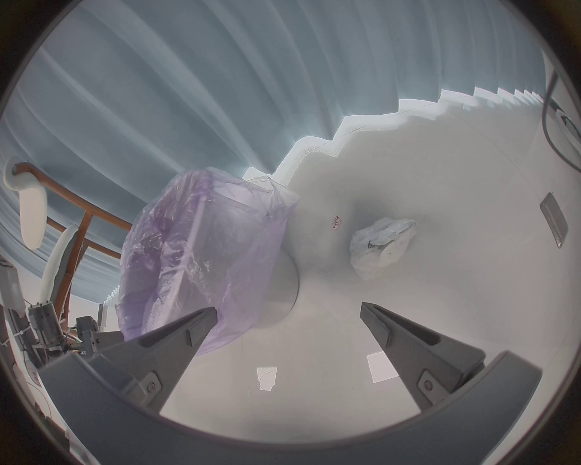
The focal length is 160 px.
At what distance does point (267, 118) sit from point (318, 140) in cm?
17.6

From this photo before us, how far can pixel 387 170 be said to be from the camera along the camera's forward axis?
315mm

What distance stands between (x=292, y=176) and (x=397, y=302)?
1.363ft

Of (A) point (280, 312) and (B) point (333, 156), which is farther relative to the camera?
(B) point (333, 156)

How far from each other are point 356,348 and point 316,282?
13.8 centimetres

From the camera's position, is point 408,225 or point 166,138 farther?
point 166,138

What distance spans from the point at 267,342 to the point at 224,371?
13.4 cm

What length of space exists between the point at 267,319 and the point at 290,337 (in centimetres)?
6.6

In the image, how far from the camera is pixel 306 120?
0.392 metres

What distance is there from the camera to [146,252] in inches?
7.39

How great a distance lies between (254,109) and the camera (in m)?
0.332

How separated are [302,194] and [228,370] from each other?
46.6cm

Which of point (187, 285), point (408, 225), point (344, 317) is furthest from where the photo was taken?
point (344, 317)

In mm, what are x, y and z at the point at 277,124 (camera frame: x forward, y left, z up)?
(398, 36, 317)

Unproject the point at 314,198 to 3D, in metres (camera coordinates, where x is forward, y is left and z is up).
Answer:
(0.388, -0.062, 0.089)

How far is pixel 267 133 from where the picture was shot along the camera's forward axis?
15.36 inches

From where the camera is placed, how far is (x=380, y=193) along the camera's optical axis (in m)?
0.304

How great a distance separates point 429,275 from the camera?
0.199m

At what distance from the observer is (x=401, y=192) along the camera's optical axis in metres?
0.279

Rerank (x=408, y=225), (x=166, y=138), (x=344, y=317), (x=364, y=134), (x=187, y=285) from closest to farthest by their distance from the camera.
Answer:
(x=187, y=285)
(x=408, y=225)
(x=344, y=317)
(x=166, y=138)
(x=364, y=134)

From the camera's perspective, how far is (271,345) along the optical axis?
27.3 centimetres

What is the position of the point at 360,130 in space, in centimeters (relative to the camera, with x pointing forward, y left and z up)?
(41.5, -22.4, 32.6)

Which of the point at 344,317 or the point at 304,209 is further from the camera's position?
the point at 304,209
